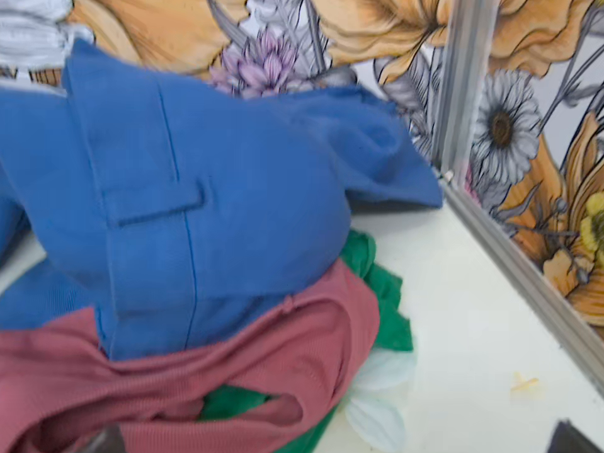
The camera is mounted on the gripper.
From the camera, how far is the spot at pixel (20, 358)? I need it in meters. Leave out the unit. 0.244
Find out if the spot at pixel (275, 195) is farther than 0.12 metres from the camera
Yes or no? yes
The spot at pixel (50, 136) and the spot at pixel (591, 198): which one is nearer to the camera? spot at pixel (50, 136)
